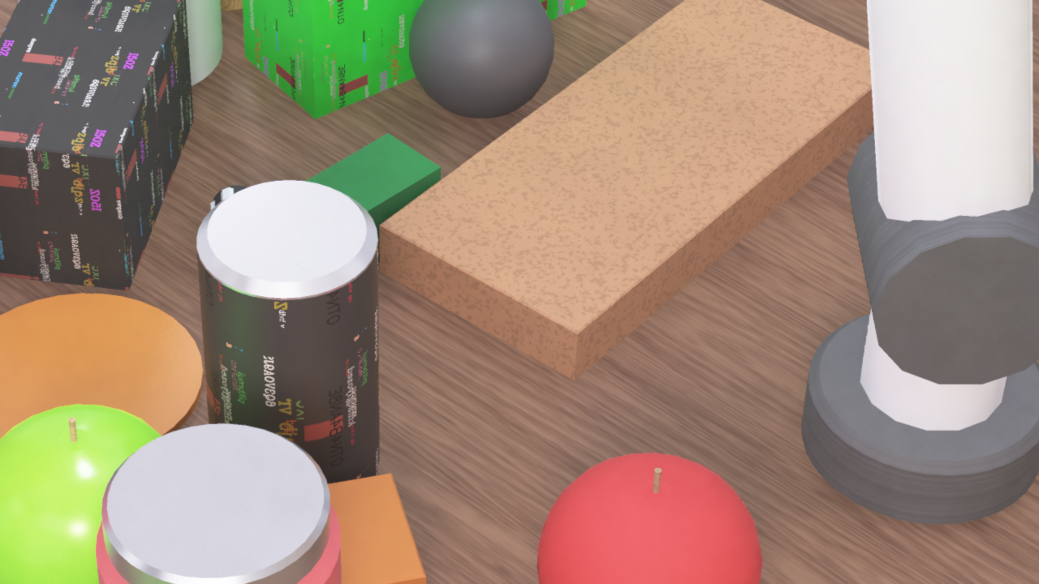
The box at <633, 178> and the can at <294, 320>: which one is nearer to the camera? Answer in a sentence.
Between the box at <633, 178> and the can at <294, 320>, the lens is nearest to the can.
Pixel <75, 478> and pixel <814, 94>: which one is nearer to the camera? Answer in a sentence.
Between pixel <75, 478> and pixel <814, 94>, the lens is nearest to pixel <75, 478>.
Pixel <993, 380> and pixel <95, 30>: which one is nearer to the camera? Answer in a sentence.
Between pixel <993, 380> and pixel <95, 30>, the lens is nearest to pixel <993, 380>.
what depth is the ball at <481, 53> at
Answer in a sentence.
The ball at <481, 53> lies at roughly 116 cm from the camera.
